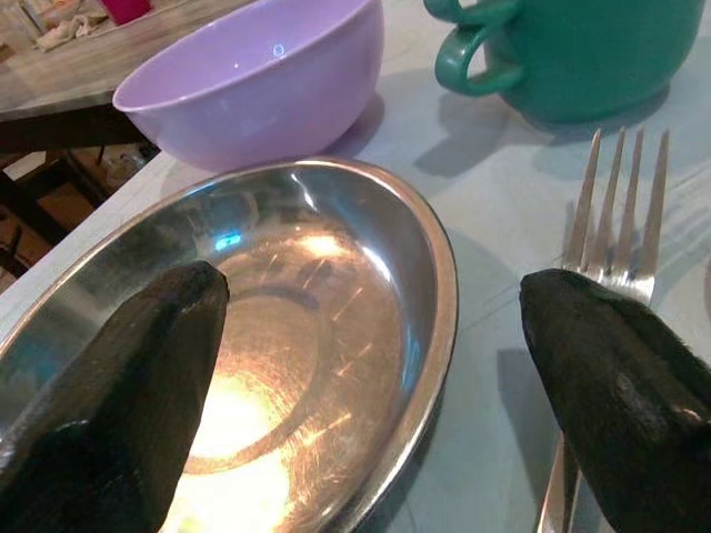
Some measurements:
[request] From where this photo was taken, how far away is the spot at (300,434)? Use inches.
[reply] Approx. 5.0 in
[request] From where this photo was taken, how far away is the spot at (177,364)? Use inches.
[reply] Approx. 2.8 in
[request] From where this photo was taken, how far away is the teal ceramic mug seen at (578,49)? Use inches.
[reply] Approx. 5.8 in
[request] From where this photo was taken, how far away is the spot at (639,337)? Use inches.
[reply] Approx. 2.6 in
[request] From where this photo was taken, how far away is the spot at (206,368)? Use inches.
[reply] Approx. 3.3 in
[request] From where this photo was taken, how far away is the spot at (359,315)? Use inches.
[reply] Approx. 5.7 in
